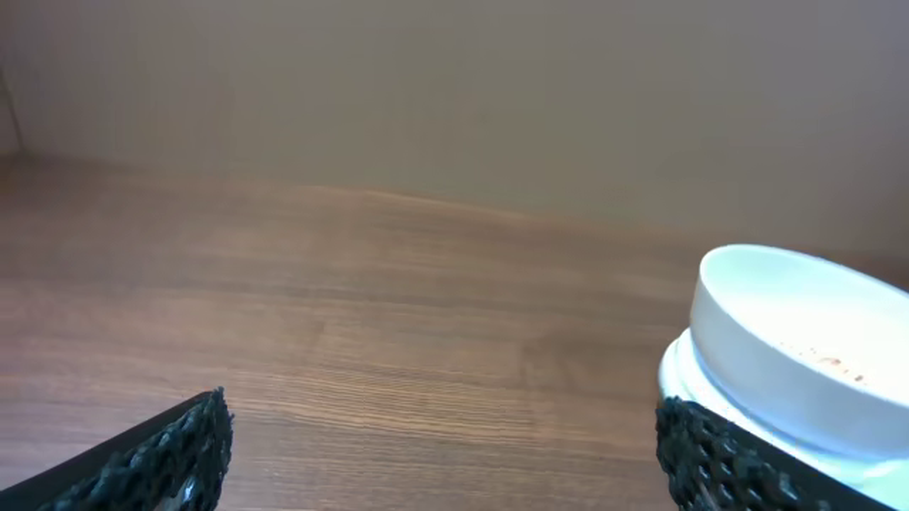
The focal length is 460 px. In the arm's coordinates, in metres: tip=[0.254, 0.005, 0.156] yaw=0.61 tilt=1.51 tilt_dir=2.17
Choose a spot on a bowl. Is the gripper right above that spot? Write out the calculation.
Bowl: at (800, 324)
Where the gripper would land: below the image
Error right in the image ≈ 0.293 m
Error up in the image ≈ 0.227 m
Image right, in the arm's axes = (cos(yaw), sin(yaw)) = (cos(0.61), sin(0.61)) = (0.820, 0.573)
Image up, in the arm's axes = (-sin(yaw), cos(yaw)) = (-0.573, 0.820)
Move = error right × image right + error up × image up = 0.293 × (0.820, 0.573) + 0.227 × (-0.573, 0.820) = (0.110, 0.354) m
Target = tip + move = (0.254, 0.005) + (0.110, 0.354) = (0.364, 0.359) m
Distance to move = √(0.110² + 0.354²) = 0.371 m
Lined up (within 0.02 m)? 0.371 ≥ 0.02, so no
